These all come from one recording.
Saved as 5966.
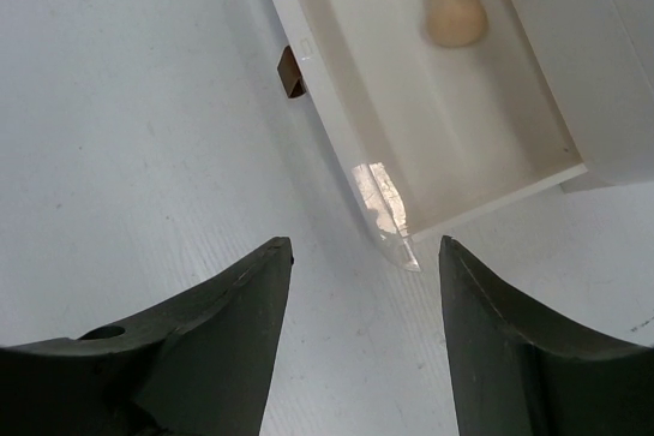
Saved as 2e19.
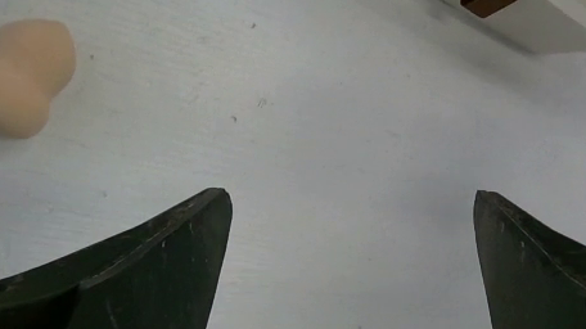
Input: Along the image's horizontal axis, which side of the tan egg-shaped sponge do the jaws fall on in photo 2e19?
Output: Right.
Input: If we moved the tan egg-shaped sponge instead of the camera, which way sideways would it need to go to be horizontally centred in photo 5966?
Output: Left.
